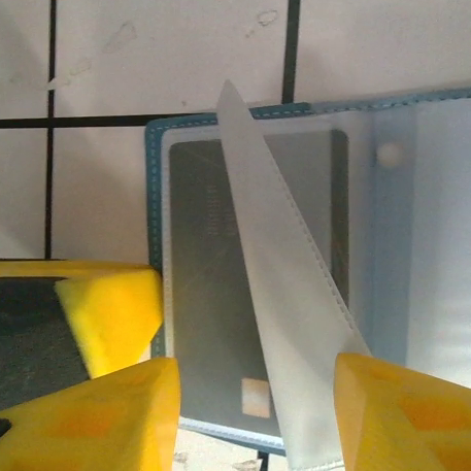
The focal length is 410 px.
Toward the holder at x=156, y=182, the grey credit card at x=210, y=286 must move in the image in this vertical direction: up.
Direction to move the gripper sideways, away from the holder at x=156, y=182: right.
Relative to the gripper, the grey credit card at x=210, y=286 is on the left.
